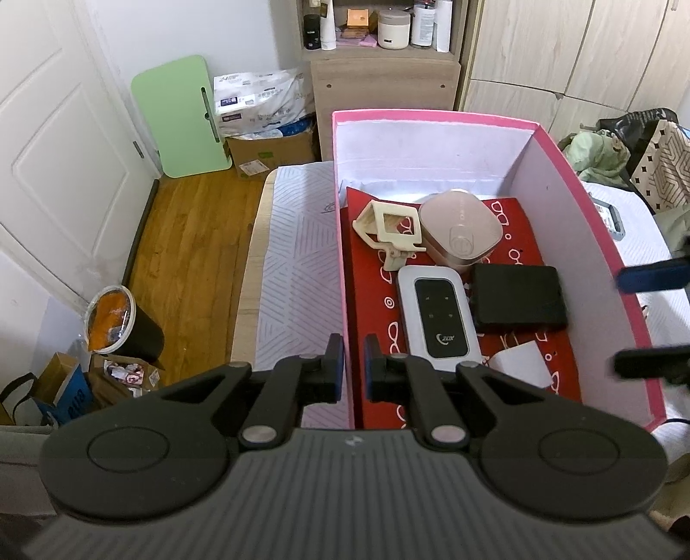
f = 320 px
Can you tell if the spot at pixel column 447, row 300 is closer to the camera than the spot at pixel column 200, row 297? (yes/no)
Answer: yes
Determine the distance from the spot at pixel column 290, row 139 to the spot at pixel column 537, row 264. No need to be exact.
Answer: 1024 millimetres
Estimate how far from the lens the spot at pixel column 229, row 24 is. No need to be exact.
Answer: 870 millimetres
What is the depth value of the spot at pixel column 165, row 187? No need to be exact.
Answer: 1287 millimetres
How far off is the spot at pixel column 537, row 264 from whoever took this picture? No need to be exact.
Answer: 298 millimetres
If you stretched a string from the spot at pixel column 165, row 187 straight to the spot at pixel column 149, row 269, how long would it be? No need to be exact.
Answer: 430 millimetres
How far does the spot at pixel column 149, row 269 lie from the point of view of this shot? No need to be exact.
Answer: 1078 millimetres
